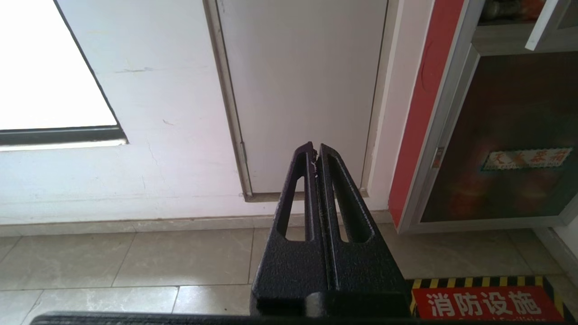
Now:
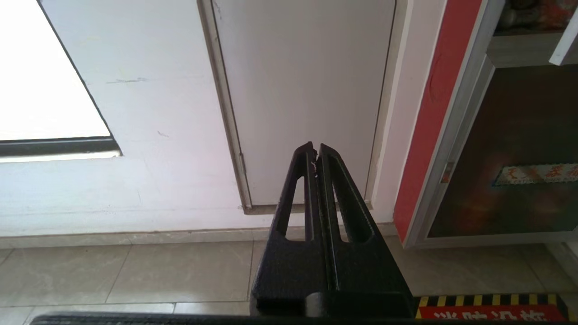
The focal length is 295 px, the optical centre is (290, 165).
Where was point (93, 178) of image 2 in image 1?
[100, 166]
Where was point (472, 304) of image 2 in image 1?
[463, 285]
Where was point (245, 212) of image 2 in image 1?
[246, 199]
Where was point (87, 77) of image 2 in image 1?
[96, 67]
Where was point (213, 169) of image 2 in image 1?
[216, 157]
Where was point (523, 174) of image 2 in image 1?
[509, 160]
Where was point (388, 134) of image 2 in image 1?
[382, 122]
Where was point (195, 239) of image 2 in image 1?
[198, 226]
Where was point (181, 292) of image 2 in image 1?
[184, 276]
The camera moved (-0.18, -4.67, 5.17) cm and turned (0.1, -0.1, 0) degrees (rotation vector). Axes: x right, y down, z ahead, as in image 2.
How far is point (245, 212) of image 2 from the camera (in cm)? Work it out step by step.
Match in image 1: (246, 199)
Lens distortion: small
Without the rotation = (246, 199) rotated by (-0.1, 0.1, 0) degrees = (247, 200)
Shift in y = 200 - 212 = -12 px
Pixels from centre = 200 - 165 = 35 px
Depth = (focal length * move down - pixels from centre * move ahead) / shift = (295 * (-4.67) - 35 * 5.17) / (-12) = (-1377.65 - 180.95) / (-12) = -1558.6 / (-12) = 129.9 cm
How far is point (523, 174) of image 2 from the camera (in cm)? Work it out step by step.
Match in image 1: (509, 160)
Lens distortion: small
Without the rotation = (509, 160) rotated by (-0.1, 0.1, 0) degrees = (510, 161)
Shift in x = 510 - 523 = -13 px
Pixels from centre = 510 - 290 = 220 px
Depth = (focal length * move right - pixels from centre * move ahead) / shift = (295 * (-0.18) - 220 * 5.17) / (-13) = (-53.1 - 1137.4) / (-13) = -1190.5 / (-13) = 91.6 cm
